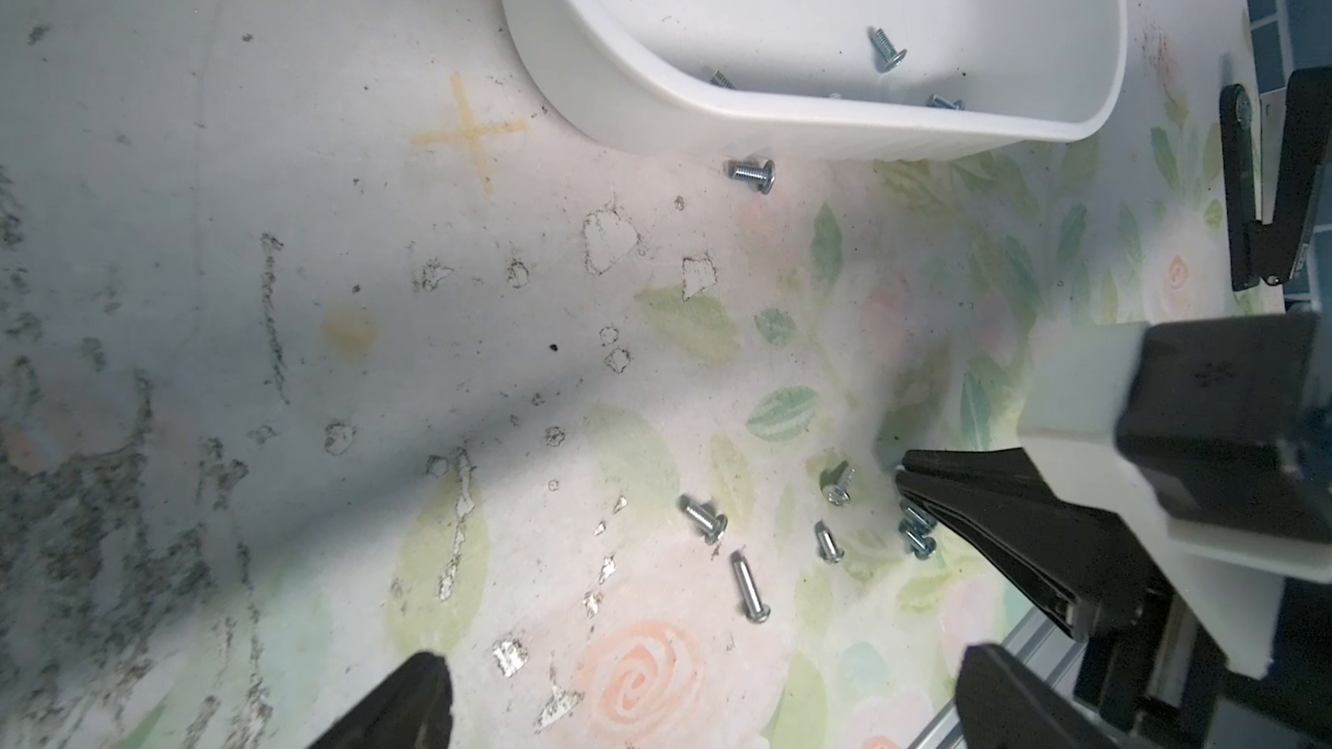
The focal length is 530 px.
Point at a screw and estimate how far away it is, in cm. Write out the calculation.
Pixel: (757, 611)
Edges: (730, 556), (762, 622)
Span in pixels = sqrt((762 - 730)^2 + (622 - 556)^2) = 73 px
Actual span ≈ 2.9 cm
Depth = focal length * actual span / span in pixels = 530 * 2.9 / 73 = 21.1 cm
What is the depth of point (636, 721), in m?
0.186
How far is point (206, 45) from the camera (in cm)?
13.0
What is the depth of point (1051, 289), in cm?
31.3
